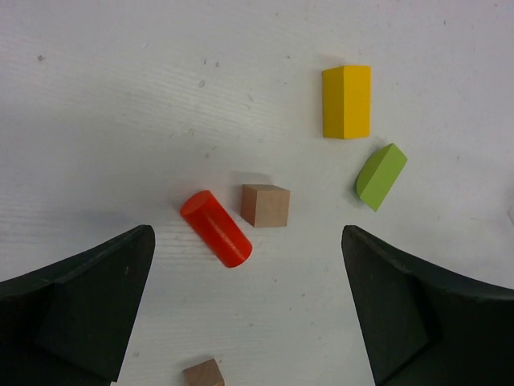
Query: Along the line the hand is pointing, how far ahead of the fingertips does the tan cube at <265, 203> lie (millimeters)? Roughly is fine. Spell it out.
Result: fifty-two millimetres
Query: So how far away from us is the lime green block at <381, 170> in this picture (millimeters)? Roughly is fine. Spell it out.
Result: two hundred fifty-three millimetres
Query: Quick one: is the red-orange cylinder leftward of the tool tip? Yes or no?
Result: yes
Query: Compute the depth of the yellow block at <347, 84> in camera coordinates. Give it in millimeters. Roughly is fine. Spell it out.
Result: two hundred fourteen millimetres
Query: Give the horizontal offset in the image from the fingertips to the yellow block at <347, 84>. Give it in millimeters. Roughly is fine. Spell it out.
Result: sixty-seven millimetres right
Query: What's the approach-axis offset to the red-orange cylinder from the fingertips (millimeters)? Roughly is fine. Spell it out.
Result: thirty-nine millimetres
